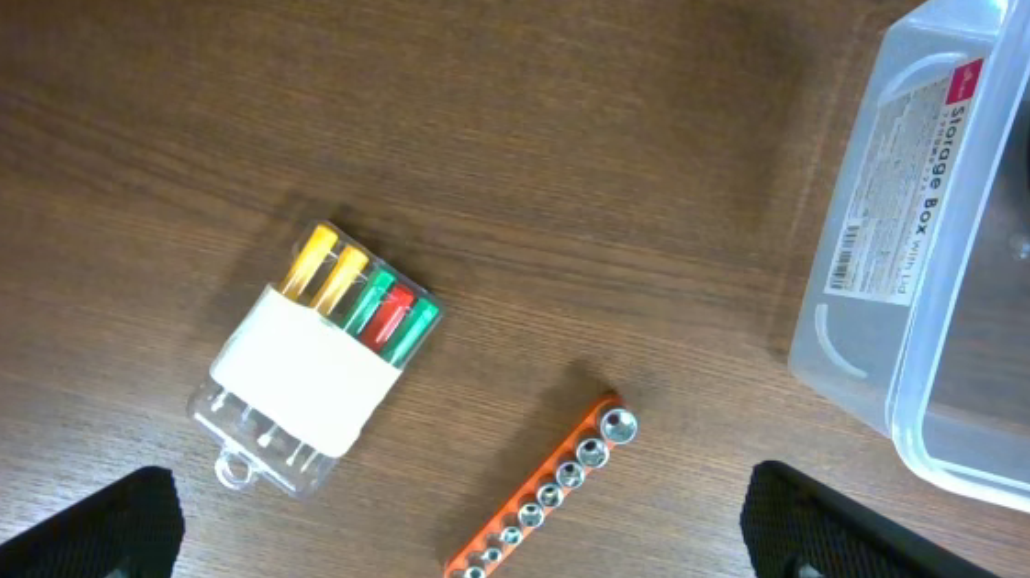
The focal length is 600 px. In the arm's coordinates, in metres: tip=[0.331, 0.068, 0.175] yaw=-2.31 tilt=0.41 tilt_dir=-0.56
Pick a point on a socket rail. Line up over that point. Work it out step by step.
Socket rail: pixel (542, 496)
Going straight down, the gripper lands at: (494, 338)
Error right in the picture ≈ 0.023 m
Error up in the picture ≈ -0.068 m
Picture right, in the arm's axes = (cos(yaw), sin(yaw)) = (cos(-2.31), sin(-2.31)) = (-0.674, -0.739)
Picture up, in the arm's axes = (-sin(yaw), cos(yaw)) = (0.739, -0.674)
Move = error right × picture right + error up × picture up = 0.023 × (-0.674, -0.739) + (-0.068) × (0.739, -0.674) = (-0.066, 0.029) m
Target = tip + move = (0.331, 0.068) + (-0.066, 0.029) = (0.265, 0.097) m
Distance to move = √((-0.066)² + 0.029²) = 0.072 m
Lined up already (within 0.02 m)? 0.072 ≥ 0.02, so no
